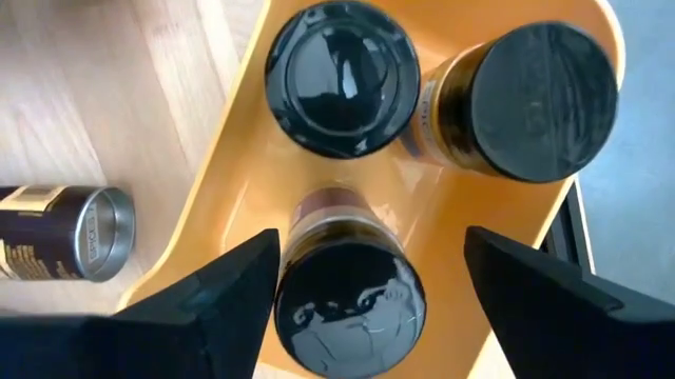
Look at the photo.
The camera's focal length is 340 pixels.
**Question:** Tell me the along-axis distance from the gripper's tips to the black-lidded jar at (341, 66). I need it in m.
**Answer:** 0.007 m forward.

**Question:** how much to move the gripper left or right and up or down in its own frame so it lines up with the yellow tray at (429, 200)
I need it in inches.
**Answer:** It's 1.9 in right and 1.0 in down in the gripper's frame.

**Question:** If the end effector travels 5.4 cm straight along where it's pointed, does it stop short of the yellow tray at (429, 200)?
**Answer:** yep

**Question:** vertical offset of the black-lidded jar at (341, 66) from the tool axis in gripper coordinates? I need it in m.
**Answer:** It's 0.054 m up in the gripper's frame.

